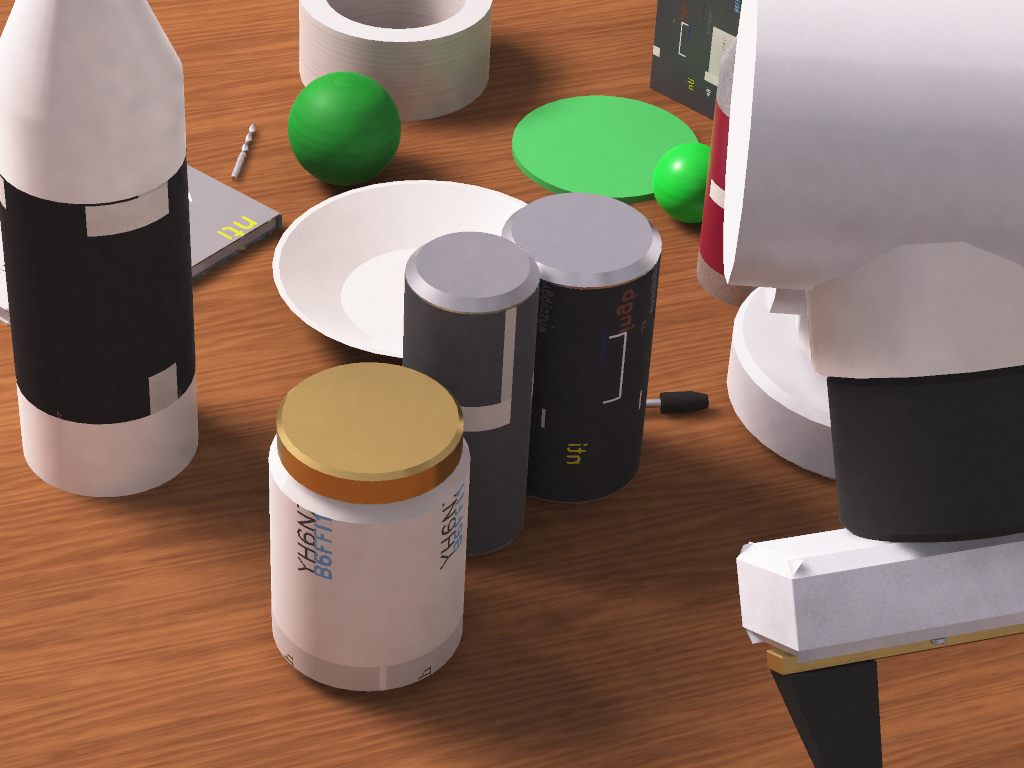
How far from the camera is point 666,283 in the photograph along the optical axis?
46.87 inches

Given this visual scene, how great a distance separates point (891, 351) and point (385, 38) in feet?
1.976

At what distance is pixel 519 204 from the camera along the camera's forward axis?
119.8 centimetres

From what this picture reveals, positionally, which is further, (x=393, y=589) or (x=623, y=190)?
(x=623, y=190)

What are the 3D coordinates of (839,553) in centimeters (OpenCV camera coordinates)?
(9.6, 5.0, 72.5)

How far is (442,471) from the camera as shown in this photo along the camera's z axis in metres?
0.909

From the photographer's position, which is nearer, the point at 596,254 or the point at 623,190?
the point at 596,254

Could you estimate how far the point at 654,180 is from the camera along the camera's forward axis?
122.0 centimetres

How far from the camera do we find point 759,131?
27.27 inches

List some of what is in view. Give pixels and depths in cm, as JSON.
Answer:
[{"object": "jar", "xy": [368, 526], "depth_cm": 90.4}]

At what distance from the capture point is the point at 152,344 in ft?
3.312

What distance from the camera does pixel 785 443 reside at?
107.9 centimetres

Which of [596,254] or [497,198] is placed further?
[497,198]

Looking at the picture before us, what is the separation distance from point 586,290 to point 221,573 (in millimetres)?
191

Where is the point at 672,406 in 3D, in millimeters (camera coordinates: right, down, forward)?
(72, 10, 1105)

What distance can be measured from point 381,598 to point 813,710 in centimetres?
23.6

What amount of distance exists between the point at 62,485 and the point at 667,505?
10.19 inches

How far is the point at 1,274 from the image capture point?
115.6 cm
